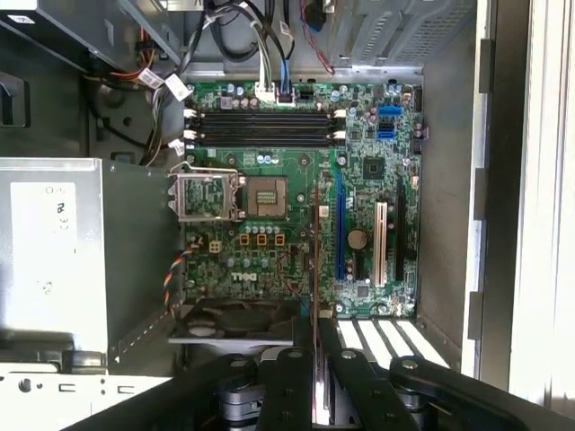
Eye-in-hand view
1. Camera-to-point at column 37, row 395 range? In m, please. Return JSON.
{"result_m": 0.224}
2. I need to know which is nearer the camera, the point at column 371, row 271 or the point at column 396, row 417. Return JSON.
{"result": "point at column 396, row 417"}
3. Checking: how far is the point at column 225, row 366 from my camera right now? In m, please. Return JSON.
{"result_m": 0.105}
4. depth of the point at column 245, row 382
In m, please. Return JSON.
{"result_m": 0.102}
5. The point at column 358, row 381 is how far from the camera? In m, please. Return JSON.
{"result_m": 0.095}
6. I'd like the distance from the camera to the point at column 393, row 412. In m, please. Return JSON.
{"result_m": 0.078}
